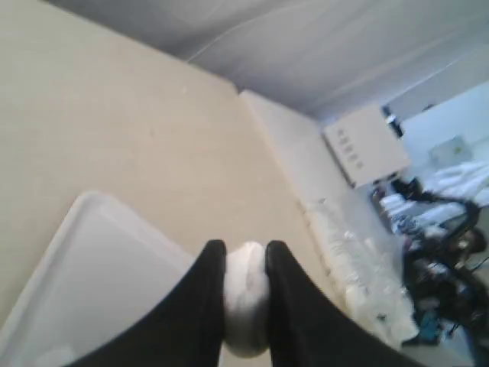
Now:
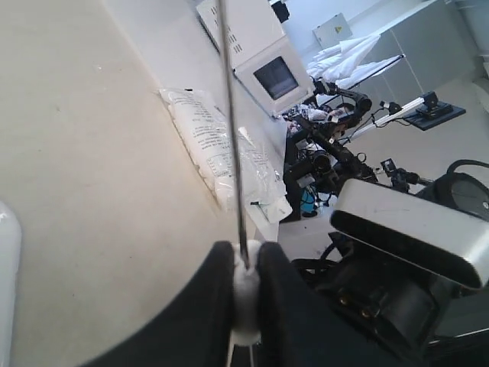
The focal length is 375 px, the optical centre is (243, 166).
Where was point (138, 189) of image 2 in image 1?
hidden
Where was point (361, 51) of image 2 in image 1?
[485, 177]
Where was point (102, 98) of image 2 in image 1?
[262, 202]
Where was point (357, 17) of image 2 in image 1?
[479, 141]
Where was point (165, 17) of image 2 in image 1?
[300, 137]
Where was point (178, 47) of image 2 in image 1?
[310, 162]
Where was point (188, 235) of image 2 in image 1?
hidden
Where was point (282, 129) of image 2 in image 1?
[398, 246]
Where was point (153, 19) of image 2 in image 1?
[293, 139]
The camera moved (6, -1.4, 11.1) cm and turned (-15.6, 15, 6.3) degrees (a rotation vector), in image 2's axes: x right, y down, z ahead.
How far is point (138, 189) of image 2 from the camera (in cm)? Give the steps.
Match in image 1: hidden, so can't triangulate
Depth ~ 51.0 cm
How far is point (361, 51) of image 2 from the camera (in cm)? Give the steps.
Match in image 1: (485, 177)
Lens distortion: small
Without the rotation = (485, 177) rotated by (15.6, -15, -6.3) degrees = (364, 58)
Parallax in y = 58 - 51 = 7 px, too small to triangulate
Depth ~ 350.3 cm
